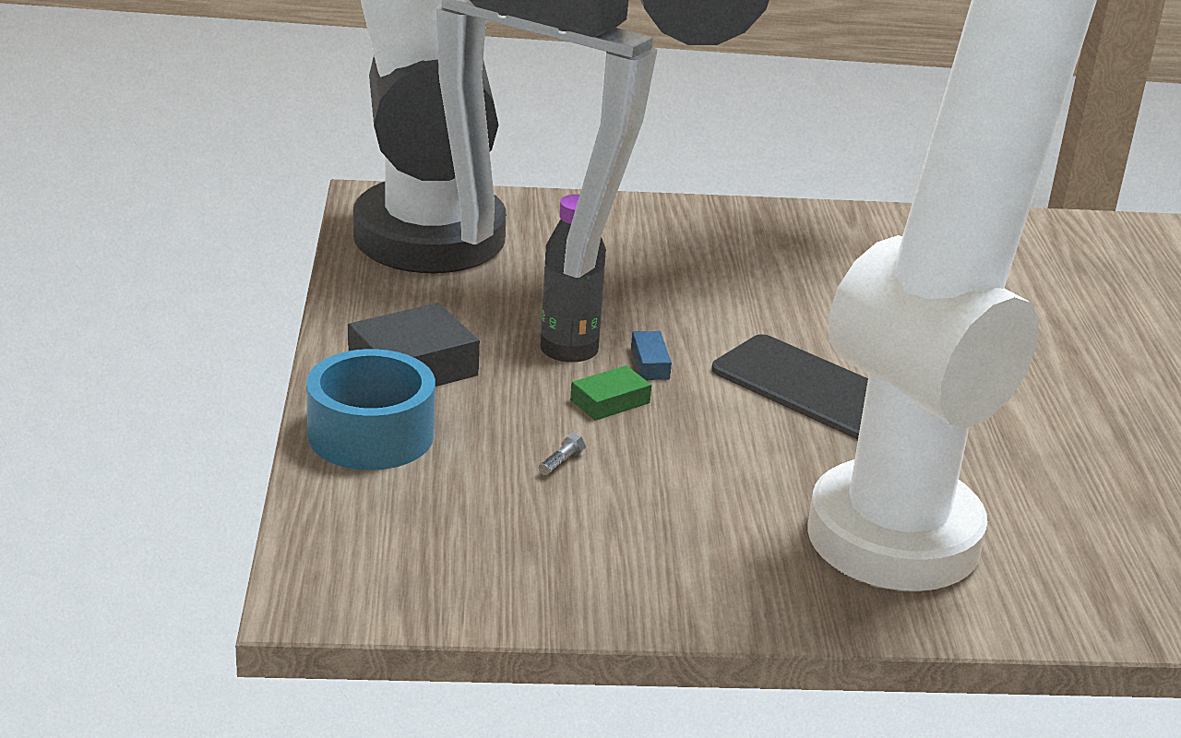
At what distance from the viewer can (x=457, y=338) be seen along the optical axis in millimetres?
1427

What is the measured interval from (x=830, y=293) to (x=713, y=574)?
446mm

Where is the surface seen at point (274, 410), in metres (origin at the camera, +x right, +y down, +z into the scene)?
(-0.536, 0.071, 3.016)

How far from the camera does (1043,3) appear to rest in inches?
41.96

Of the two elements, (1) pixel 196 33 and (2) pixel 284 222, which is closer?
(2) pixel 284 222

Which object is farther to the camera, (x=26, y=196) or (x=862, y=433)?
(x=26, y=196)

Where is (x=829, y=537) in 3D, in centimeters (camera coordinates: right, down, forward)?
(16.7, 11.8, 124.2)

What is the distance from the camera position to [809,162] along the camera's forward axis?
405.3cm

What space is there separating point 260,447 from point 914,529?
185.0cm

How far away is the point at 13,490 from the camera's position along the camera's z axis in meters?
2.773

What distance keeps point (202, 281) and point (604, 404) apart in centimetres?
214.0

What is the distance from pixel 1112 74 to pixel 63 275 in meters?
1.936

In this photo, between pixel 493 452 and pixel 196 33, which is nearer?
pixel 493 452

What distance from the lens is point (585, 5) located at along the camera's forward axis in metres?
0.834

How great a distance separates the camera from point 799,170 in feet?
13.170

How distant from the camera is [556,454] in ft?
4.369

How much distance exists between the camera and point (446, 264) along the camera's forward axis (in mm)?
1586
